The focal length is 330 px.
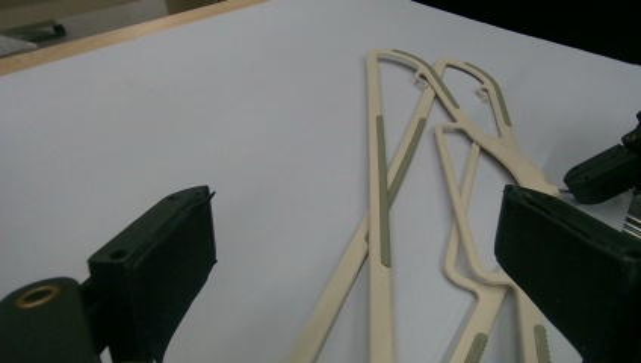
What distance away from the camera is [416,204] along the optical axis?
0.749 feet

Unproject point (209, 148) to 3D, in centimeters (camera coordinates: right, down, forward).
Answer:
(-8.9, -2.6, 26.0)

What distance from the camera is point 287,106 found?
1.004 ft

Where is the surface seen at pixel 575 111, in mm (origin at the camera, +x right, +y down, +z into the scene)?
(249, -69, 319)

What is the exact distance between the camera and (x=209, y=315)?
170 millimetres

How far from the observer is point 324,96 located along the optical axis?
321 mm

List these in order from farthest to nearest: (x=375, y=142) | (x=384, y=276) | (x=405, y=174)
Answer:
(x=375, y=142), (x=405, y=174), (x=384, y=276)

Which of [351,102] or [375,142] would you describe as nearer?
[375,142]

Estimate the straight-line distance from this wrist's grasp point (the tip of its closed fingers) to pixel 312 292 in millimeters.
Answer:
87

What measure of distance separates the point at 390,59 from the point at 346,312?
0.304m

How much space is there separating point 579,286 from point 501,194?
188mm

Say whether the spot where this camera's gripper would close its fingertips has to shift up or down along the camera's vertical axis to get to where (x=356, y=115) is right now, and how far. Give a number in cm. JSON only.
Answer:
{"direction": "up", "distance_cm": 6.8}

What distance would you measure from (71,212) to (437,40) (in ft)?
1.409

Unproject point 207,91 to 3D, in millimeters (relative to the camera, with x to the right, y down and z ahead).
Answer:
(-110, -88, 318)

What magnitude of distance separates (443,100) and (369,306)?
0.738 ft

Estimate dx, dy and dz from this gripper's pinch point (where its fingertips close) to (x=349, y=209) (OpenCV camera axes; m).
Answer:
(0.010, 0.011, 0.109)

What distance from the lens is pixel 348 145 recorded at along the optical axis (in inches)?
10.60

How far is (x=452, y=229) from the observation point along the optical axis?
0.215m

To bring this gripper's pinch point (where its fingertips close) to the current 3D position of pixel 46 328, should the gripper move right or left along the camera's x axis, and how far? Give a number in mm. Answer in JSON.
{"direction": "left", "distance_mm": 52}

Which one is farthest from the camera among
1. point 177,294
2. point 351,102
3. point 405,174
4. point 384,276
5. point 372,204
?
point 351,102

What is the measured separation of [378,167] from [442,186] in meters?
0.049

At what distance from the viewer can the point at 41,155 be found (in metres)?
0.247

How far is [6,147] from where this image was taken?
0.251 meters

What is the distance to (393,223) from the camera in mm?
217

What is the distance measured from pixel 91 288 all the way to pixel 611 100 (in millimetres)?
452

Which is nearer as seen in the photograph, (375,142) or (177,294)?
(177,294)
